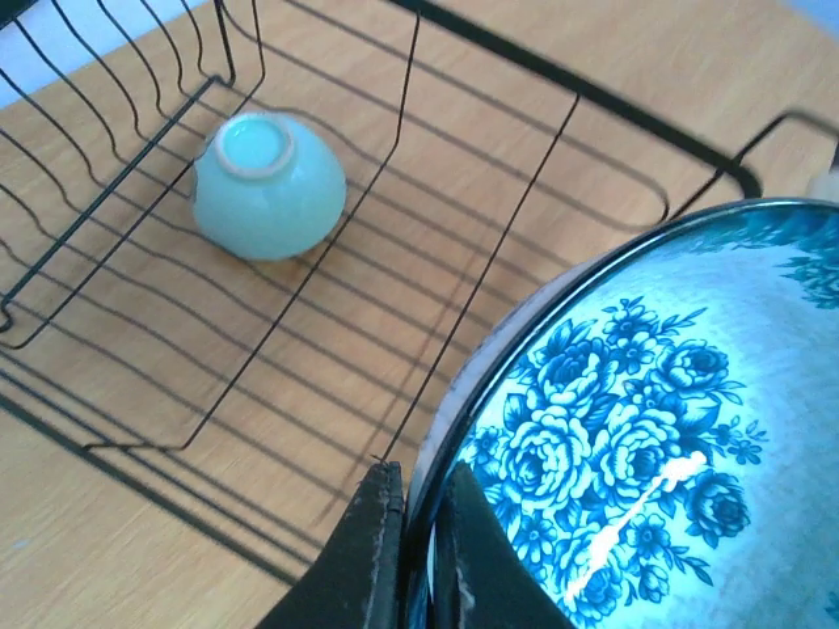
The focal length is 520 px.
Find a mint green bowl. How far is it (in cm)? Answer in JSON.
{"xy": [269, 195], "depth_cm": 35.2}
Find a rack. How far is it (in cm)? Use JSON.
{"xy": [133, 317], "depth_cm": 37.9}
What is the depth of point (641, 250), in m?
0.092
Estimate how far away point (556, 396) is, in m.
0.121
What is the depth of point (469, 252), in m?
0.431
